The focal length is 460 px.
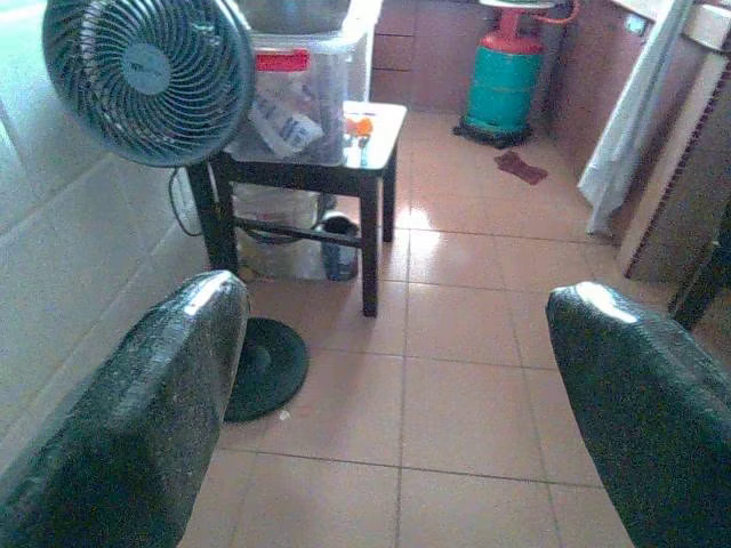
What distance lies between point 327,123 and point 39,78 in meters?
0.441

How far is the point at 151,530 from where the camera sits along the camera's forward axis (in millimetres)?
64

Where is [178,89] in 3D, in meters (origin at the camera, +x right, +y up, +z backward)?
(-0.236, 0.224, -0.575)

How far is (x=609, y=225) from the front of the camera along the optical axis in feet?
4.613

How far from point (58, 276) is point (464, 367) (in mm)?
787

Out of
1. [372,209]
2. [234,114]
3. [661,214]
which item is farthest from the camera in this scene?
[661,214]

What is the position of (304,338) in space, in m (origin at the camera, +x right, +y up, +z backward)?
(-0.147, -0.165, -1.089)

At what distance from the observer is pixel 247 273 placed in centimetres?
122.2

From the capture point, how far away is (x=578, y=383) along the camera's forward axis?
88 mm

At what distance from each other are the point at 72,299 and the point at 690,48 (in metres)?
1.402

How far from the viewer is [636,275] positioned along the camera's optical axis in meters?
1.261

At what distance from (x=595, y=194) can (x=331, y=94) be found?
94.3 centimetres

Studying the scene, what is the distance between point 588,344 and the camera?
83 mm

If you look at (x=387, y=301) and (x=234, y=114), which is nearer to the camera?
(x=234, y=114)

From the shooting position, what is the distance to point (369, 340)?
1084 millimetres

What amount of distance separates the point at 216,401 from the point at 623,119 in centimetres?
140.0

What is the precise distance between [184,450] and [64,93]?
66.1cm

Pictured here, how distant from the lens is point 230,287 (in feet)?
0.307

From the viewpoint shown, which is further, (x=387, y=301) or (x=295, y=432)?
(x=387, y=301)

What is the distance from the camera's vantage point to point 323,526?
30.92 inches

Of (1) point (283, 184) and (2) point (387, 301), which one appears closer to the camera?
(1) point (283, 184)

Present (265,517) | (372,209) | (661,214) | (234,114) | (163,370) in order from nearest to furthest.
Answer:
(163,370)
(234,114)
(265,517)
(372,209)
(661,214)

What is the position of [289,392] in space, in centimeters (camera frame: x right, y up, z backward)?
(-15.9, -25.3, -94.6)
